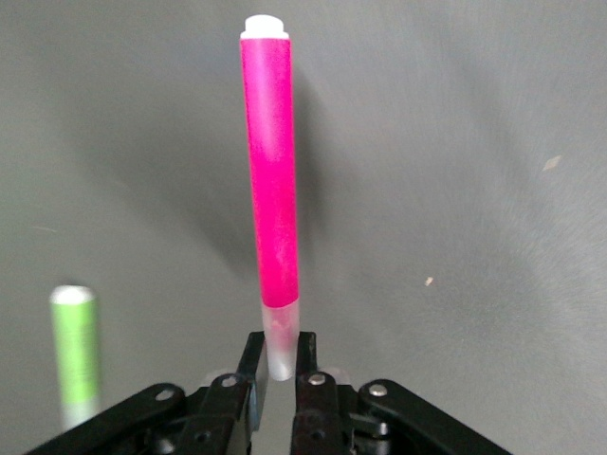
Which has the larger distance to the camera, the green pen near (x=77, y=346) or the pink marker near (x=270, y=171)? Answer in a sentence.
Between the green pen near (x=77, y=346) and the pink marker near (x=270, y=171), the more distant from the lens is the green pen.
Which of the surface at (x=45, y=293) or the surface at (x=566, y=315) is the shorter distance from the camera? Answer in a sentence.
Between the surface at (x=45, y=293) and the surface at (x=566, y=315), the one closer to the camera is the surface at (x=566, y=315).
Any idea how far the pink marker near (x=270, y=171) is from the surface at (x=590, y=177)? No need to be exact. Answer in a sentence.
distance from the pink marker near (x=270, y=171) to the surface at (x=590, y=177) is roughly 128 millimetres
